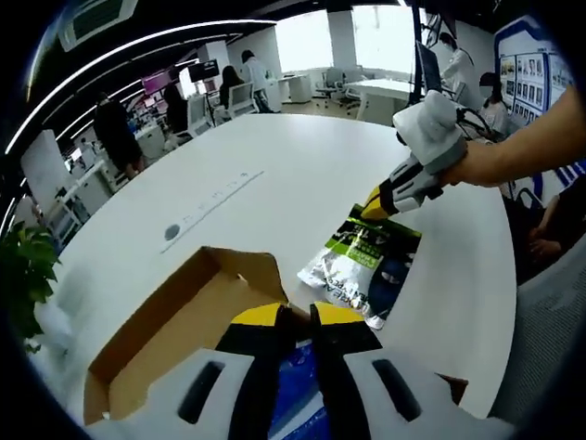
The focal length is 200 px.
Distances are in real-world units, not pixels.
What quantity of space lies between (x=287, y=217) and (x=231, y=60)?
700.7 cm

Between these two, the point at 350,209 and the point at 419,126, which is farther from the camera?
the point at 350,209

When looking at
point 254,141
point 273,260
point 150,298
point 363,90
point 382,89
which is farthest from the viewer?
point 363,90

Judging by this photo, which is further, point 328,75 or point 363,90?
point 328,75

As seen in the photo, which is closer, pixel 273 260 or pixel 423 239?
pixel 273 260

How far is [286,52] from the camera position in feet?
12.706

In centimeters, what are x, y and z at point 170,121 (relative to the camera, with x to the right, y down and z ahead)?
(-157.8, -124.6, 190.5)

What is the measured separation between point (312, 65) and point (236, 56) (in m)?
2.678

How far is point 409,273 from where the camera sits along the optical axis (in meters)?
0.215

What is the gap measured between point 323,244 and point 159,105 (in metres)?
3.420

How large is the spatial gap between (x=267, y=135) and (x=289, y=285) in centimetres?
53.8

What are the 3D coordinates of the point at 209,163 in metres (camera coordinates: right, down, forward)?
(-0.255, -0.169, 0.540)

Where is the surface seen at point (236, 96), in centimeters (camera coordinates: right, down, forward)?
(-83.0, -179.3, 236.0)

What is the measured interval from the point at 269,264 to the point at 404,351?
175 millimetres

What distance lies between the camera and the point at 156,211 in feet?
1.344

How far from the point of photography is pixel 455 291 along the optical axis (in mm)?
177

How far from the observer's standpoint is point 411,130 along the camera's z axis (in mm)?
155

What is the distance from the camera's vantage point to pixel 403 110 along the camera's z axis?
0.564 ft

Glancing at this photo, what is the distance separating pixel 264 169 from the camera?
1.479 ft

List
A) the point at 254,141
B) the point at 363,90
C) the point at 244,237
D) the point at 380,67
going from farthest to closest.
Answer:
the point at 380,67
the point at 363,90
the point at 254,141
the point at 244,237

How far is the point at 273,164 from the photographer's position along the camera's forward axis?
0.461m

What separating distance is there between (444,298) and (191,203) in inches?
19.43

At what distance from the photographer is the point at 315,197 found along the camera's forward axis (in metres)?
0.349
